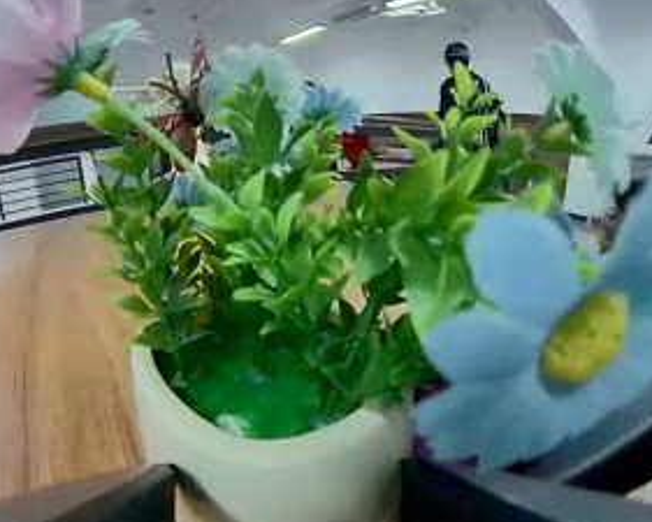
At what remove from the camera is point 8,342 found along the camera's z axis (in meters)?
0.229

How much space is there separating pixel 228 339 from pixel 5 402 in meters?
0.196

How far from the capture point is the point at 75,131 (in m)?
0.745

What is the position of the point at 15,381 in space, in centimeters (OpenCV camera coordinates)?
(-22.2, 8.6, 18.5)

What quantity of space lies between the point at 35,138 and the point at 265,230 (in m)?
0.967

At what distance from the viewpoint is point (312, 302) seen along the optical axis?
0.350 feet

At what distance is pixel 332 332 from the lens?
0.109 m

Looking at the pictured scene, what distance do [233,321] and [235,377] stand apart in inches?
0.75

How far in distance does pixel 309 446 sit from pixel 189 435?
37 millimetres

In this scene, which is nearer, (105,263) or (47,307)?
(47,307)

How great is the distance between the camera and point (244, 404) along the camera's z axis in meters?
0.106

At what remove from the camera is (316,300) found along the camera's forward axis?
107 mm

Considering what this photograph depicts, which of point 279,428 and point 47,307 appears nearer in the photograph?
point 279,428

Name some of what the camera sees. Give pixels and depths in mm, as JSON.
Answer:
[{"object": "cream pot", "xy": [284, 483], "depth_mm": 91}]

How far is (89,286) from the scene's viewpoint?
34.6 centimetres

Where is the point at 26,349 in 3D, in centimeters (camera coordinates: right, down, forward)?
(-24.7, 7.1, 22.2)

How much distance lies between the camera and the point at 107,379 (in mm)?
203

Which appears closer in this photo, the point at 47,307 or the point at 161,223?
the point at 161,223
